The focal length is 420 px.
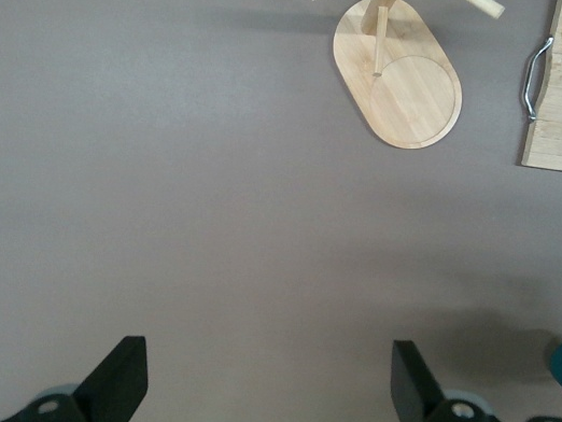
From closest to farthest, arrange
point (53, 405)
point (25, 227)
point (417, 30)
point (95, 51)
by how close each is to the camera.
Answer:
point (53, 405) → point (417, 30) → point (95, 51) → point (25, 227)

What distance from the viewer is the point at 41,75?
612 mm

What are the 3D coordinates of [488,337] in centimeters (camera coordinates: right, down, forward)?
(32.3, 19.7, 63.8)

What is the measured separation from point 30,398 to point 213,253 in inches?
16.09

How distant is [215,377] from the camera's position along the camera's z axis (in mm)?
683

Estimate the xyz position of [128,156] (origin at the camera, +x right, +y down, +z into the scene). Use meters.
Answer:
(-0.226, -0.081, 0.625)

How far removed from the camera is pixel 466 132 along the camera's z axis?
0.58 meters

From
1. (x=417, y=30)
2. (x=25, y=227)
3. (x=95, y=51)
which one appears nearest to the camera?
(x=417, y=30)

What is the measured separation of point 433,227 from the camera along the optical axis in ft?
2.01

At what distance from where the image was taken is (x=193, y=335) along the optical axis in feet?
2.20

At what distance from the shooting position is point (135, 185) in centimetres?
63.3

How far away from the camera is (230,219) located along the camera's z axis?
2.074 ft

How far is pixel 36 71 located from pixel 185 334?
452 millimetres

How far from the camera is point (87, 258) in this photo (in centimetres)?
66.0

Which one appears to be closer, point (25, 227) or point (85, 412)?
point (85, 412)

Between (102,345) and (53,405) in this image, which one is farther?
(102,345)

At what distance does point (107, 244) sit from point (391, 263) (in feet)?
1.43

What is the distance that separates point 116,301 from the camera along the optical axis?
67.0 centimetres

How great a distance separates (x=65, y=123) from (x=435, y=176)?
0.55 m

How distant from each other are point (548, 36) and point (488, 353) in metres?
0.48

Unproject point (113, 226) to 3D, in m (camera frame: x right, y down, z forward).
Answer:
(-0.256, 0.024, 0.647)

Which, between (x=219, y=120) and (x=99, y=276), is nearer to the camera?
(x=219, y=120)

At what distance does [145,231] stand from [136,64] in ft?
0.81
